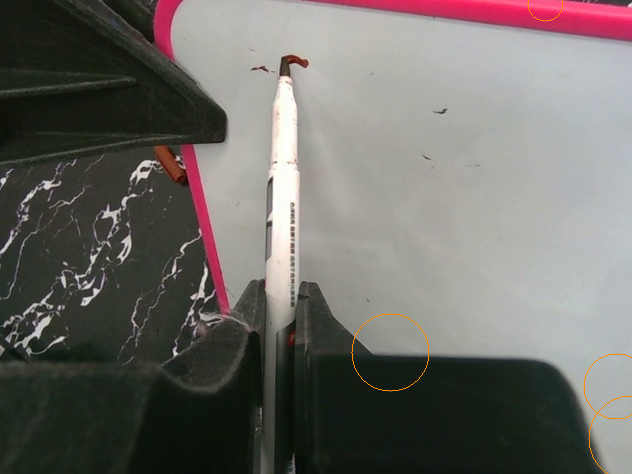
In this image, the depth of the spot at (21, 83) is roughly 4.9in.
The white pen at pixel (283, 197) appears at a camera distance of 5.0in.
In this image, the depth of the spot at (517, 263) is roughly 6.3in.
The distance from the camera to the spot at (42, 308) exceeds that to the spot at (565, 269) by 9.5in.
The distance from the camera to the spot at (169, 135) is 6.1in.
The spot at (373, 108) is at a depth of 5.3in.
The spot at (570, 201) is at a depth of 5.4in.
